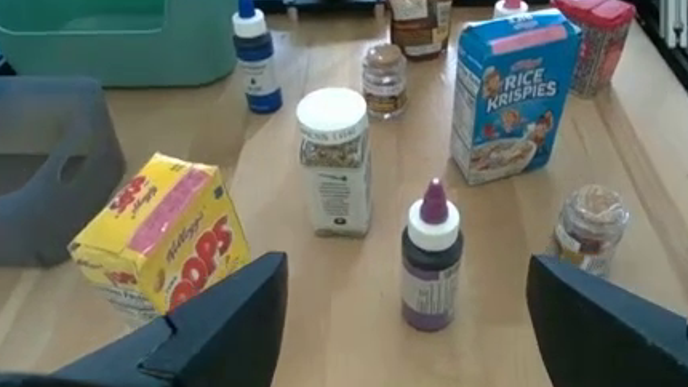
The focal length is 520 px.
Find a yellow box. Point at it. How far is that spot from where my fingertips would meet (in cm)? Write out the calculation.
Where the fingertips would meet: pixel (406, 276), depth ≈ 11.0 cm
Yellow box: pixel (159, 245), depth ≈ 24.8 cm
Forward = object depth - fingertip depth = 24.8 - 11.0 = 13.8 cm
Right of the fingertips ≈ -10.6 cm
Down from the fingertips ≈ 0.9 cm
Total distance = √(forward² + right² + down²) = √(13.8² + (-10.6)² + 0.9²) = 17.4 cm
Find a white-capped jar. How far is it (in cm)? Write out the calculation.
Pixel: (333, 107)
Edges: (303, 164), (368, 160)
Apparent size = √((368 - 303)² + (164 - 160)²) = 65 px
Physical size ≈ 4.4 cm
Depth = focal length · physical size / apparent size = 520 · 4.4 / 65 = 35.2 cm
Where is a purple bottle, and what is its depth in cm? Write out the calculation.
Pixel: (434, 239)
Edges: (402, 255), (461, 255)
Apparent size = 461 - 402 = 59 px
Physical size ≈ 3.3 cm
Depth = focal length · physical size / apparent size = 520 · 3.3 / 59 = 29.1 cm
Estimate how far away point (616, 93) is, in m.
0.507
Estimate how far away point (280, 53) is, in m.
0.592
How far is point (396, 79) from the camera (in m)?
0.471
